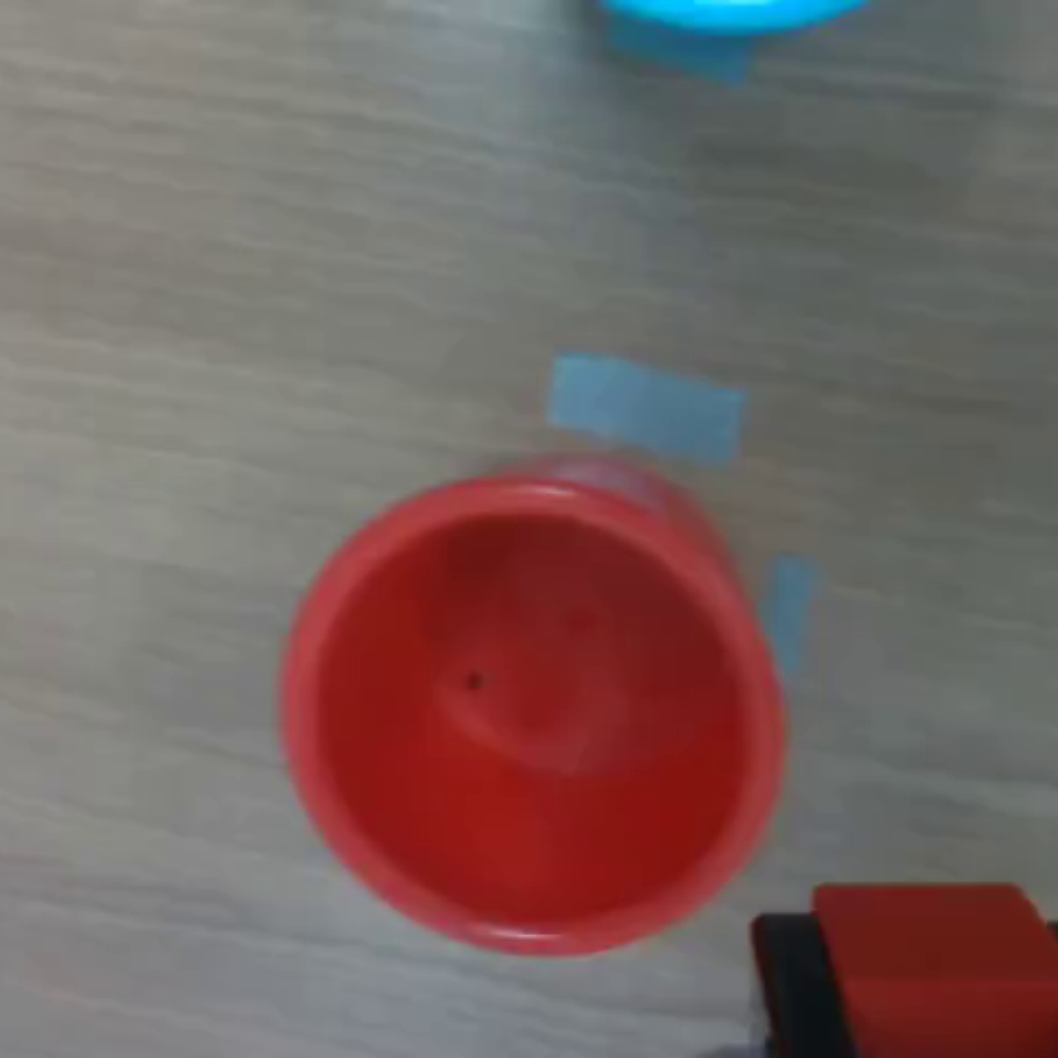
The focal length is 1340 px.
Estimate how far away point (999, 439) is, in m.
0.305
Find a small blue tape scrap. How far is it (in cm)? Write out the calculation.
Location: (627, 402)
Edges: (551, 383), (739, 433)
Apparent size = sqrt((739 - 551)^2 + (433 - 383)^2) = 195 px
Real size ≈ 4.5 cm
Depth = focal length * real size / apparent size = 1340 * 4.5 / 195 = 30.9 cm
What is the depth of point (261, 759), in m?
0.340
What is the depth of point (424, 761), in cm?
30.3
